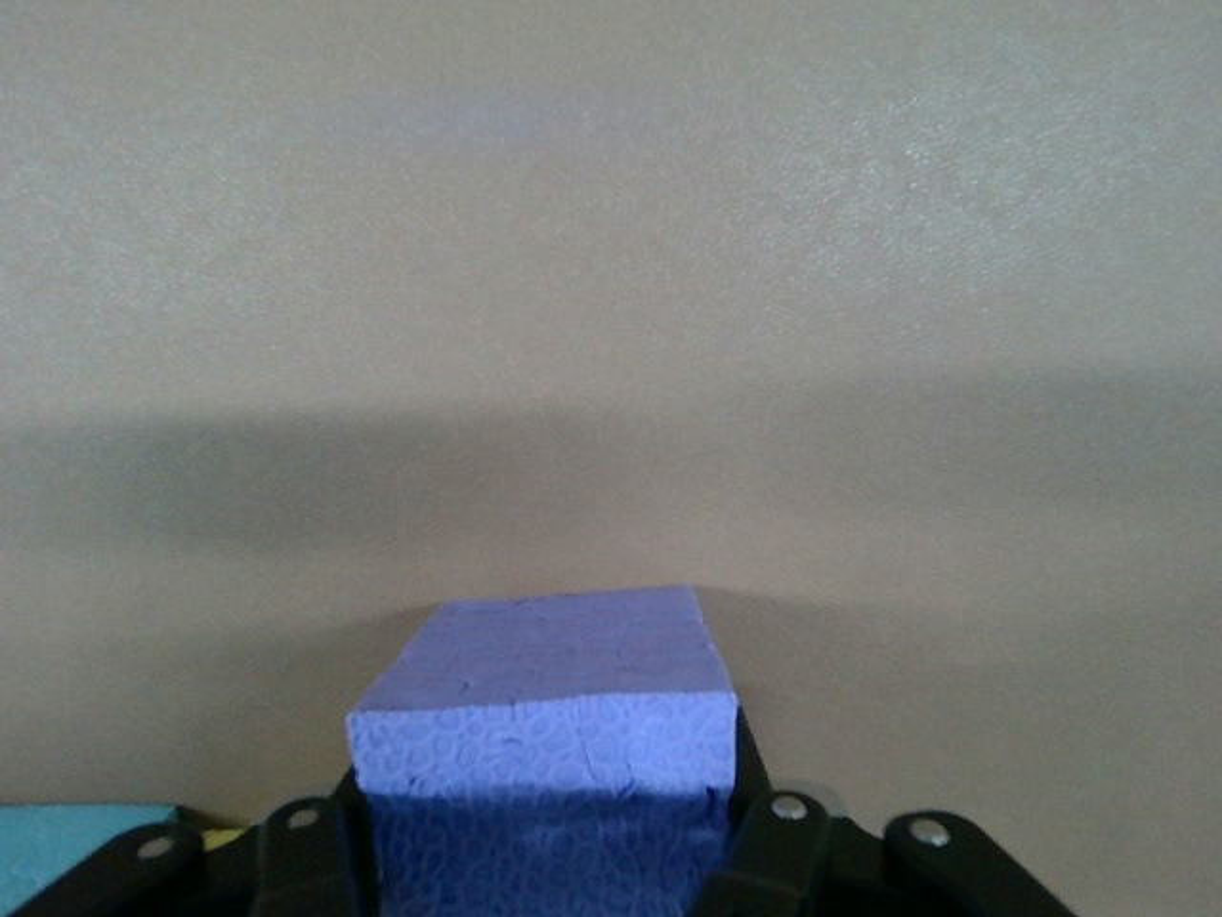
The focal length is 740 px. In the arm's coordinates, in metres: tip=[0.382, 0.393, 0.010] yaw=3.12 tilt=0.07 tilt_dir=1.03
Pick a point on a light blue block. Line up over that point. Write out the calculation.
Light blue block: pixel (543, 719)
Spot straight below the gripper: (566, 730)
Offset right in the image: about 0.001 m
Offset up in the image: about 0.028 m
Image right, in the arm's axes = (cos(yaw), sin(yaw)) = (cos(3.12), sin(3.12)) = (-1.000, 0.022)
Image up, in the arm's axes = (-sin(yaw), cos(yaw)) = (-0.022, -1.000)
Move = offset right * image right + offset up * image up = 0.001 * (-1.000, 0.022) + 0.028 * (-0.022, -1.000) = (-0.002, -0.028) m
Goal = tip + move = (0.382, 0.393) + (-0.002, -0.028) = (0.380, 0.365) m
Distance to move = sqrt((-0.002)^2 + (-0.028)^2) = 0.028 m
Lined up to begin with (within 0.02 m)? 0.028 >= 0.02, so no
